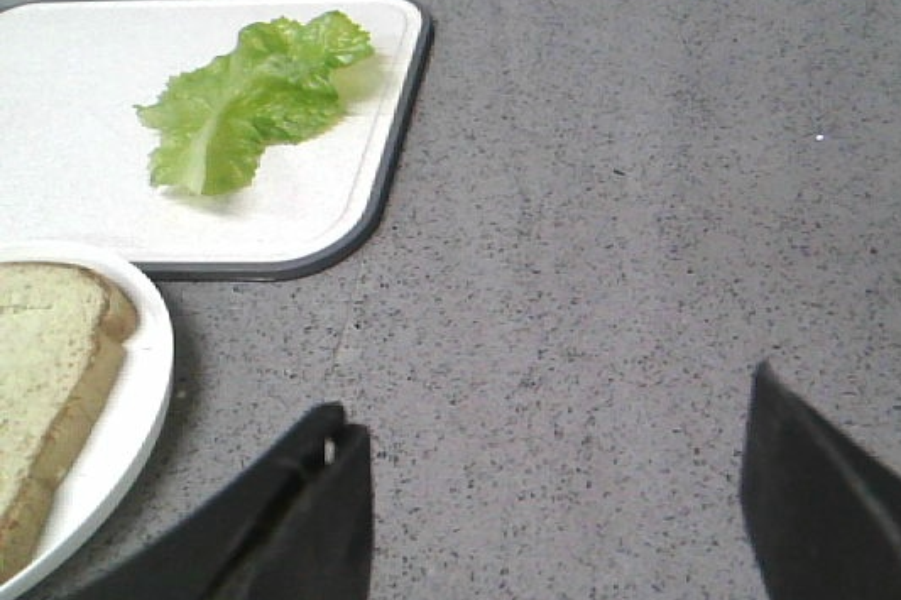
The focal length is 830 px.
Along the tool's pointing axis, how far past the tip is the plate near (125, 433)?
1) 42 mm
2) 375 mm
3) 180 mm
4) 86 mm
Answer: 3
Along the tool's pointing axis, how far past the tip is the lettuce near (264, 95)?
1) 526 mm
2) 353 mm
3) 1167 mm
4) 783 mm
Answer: 2
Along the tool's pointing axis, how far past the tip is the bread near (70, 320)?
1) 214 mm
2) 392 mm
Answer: 1
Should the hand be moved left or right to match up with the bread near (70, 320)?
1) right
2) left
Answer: 2
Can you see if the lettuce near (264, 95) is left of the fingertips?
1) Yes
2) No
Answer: 1
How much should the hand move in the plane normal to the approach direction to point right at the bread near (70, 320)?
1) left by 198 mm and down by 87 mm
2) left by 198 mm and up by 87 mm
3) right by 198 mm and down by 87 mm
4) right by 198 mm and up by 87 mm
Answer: 1
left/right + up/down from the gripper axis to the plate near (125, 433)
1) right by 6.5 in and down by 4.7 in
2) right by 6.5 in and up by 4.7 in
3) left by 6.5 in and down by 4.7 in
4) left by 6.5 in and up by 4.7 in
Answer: 3
